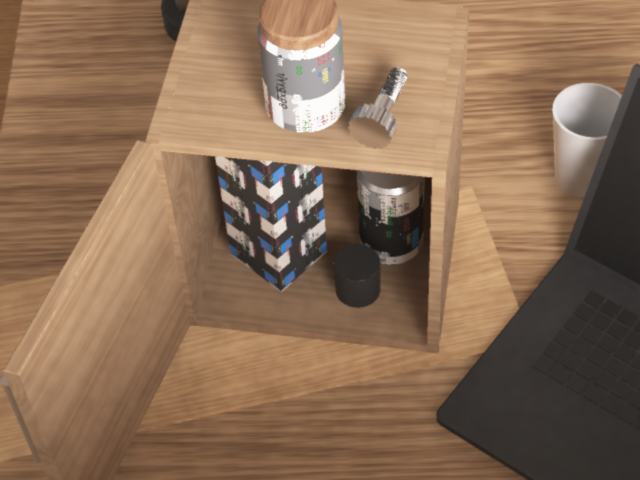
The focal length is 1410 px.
**Depth of the can at [391, 214] from the viewer in centimeters? Tell me briefly.**
Around 138 cm.

**Depth of the bolt at [378, 116] from the viewer in centimeters? Tell me briefly.**
Around 116 cm.

**Depth of the cylinder at [357, 275] from the viewer in centimeters? Tell me briefly.**
Around 139 cm.

**Depth of the cup at [582, 119] from the viewer in centimeters? Tell me briefly.**
Around 150 cm.

**Depth of the spot at pixel [167, 428] from the viewer in centimeters? Tell me briefly.**
Around 136 cm.

**Depth of the spot at pixel [80, 413] from the viewer in centimeters? Tell me briefly.**
Around 121 cm.

**What depth does the camera see the spot at pixel [195, 156] at in centimeters? Tell me briefly.**
Around 135 cm.

**Please compare the spot at pixel [101, 461] and the spot at pixel [506, 132] and say which is nearer to the camera. Tell me briefly.**
The closer one is the spot at pixel [101, 461].

